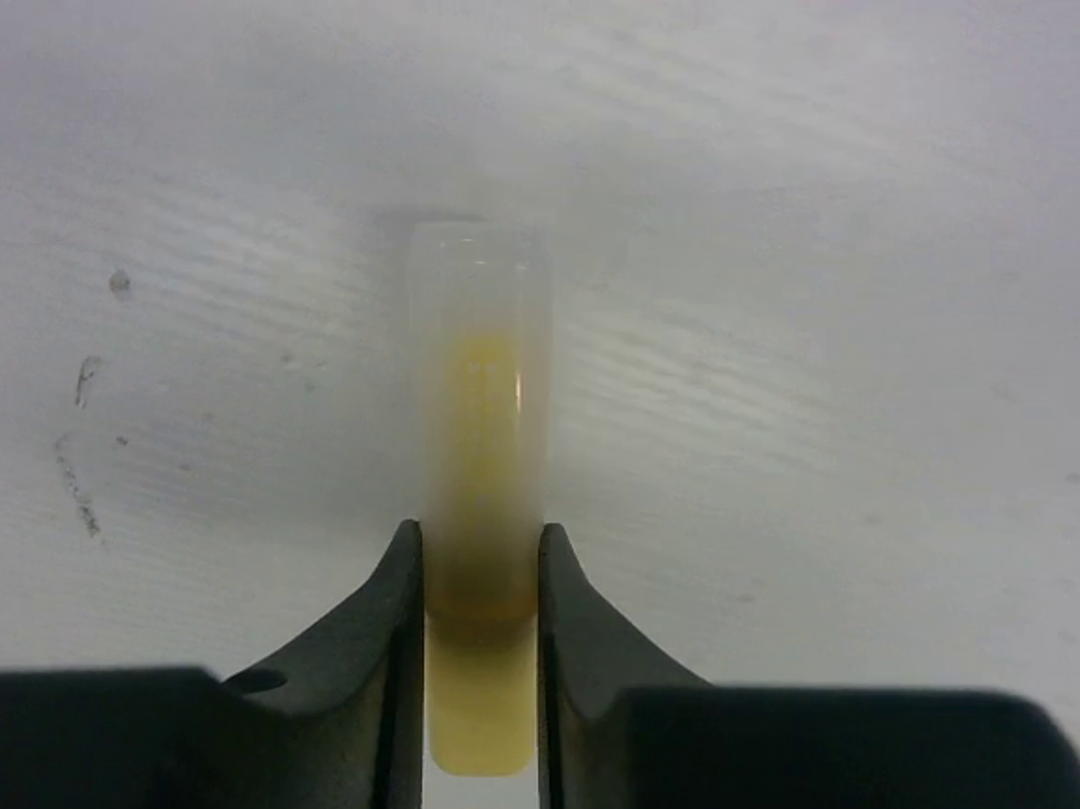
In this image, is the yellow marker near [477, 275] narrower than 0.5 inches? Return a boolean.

False

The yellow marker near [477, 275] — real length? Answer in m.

0.117 meters.

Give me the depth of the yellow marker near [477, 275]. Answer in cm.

14.0 centimeters.

